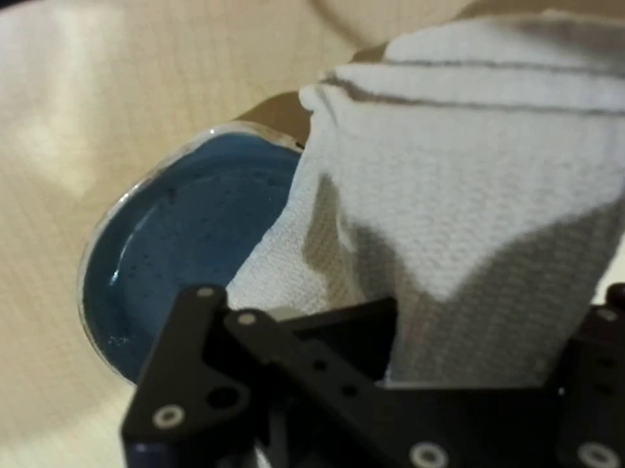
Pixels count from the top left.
camera to the spot at <403, 286> distance pls
No need to be exact.

13 centimeters

What is the distance between the camera and the spot at <163, 218>? No need to be exact.

26 centimeters

Next: the spot at <183, 157> or the cloth near <480, 162>, which is closer to the camera? Answer 'unknown' if you can't see it.

the cloth near <480, 162>

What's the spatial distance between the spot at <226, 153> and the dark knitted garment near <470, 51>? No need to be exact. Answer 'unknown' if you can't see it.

unknown

